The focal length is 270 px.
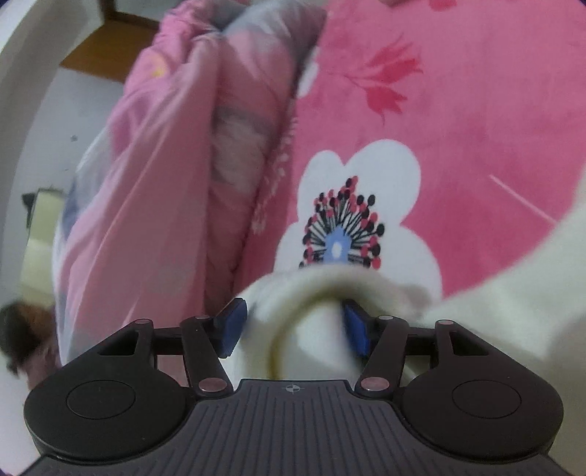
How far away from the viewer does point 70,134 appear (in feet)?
5.218

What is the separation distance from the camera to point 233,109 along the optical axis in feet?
1.362

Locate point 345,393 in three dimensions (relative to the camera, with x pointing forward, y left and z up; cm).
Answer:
(5.9, -1.2, -3.7)

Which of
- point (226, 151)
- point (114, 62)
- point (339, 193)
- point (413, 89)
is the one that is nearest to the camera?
point (413, 89)

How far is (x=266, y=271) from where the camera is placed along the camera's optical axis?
37.1 centimetres

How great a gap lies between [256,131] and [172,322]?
1.054 ft

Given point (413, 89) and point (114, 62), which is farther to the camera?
point (114, 62)

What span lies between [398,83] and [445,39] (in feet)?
0.246

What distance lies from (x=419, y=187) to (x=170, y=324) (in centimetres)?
31.0

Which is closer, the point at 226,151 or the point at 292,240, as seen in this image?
the point at 292,240

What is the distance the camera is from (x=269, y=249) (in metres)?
0.377

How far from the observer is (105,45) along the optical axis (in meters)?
1.362

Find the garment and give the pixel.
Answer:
[322,293]

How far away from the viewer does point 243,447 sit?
0.042 meters

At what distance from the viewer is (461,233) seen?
6.06 inches

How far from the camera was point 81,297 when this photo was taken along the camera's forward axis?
9.37 inches

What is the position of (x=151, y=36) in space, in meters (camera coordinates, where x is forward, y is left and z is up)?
(1.608, 1.239, 1.759)

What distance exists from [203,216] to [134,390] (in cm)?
32.9
